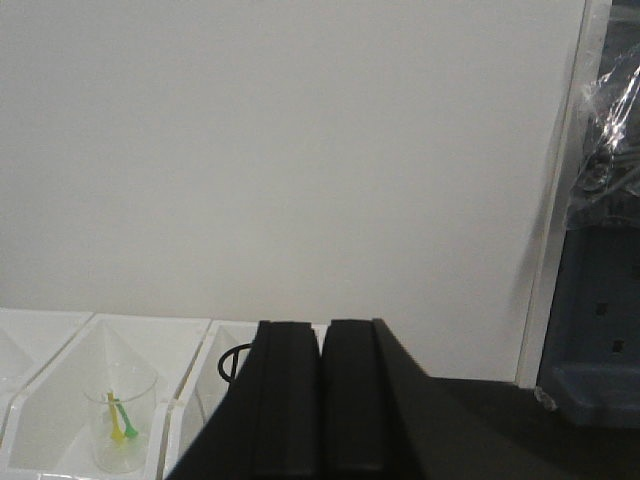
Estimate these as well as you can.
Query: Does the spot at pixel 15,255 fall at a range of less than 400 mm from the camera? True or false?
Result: false
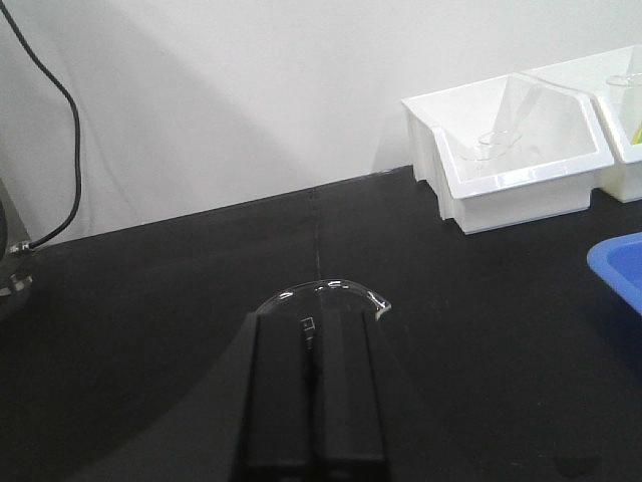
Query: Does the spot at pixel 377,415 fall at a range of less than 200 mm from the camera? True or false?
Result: true
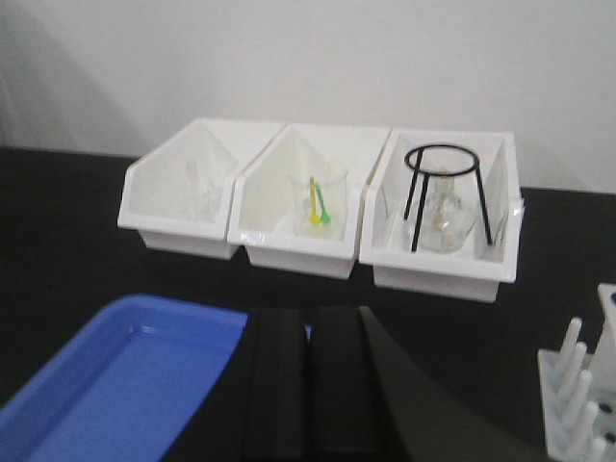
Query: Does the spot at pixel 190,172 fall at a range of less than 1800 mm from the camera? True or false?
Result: true
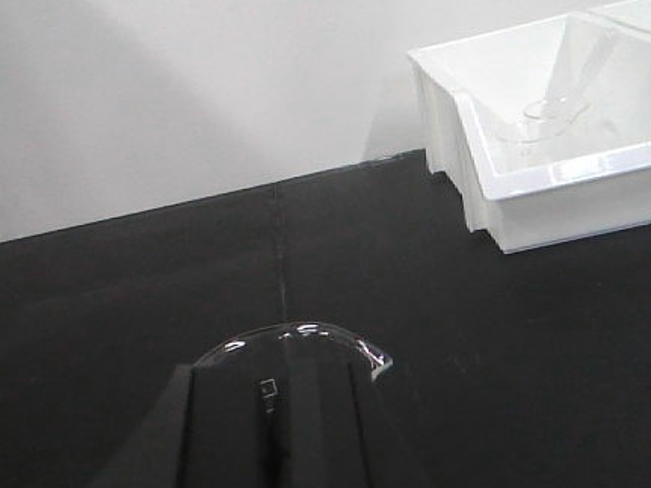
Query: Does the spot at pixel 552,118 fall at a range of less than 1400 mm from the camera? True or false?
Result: true
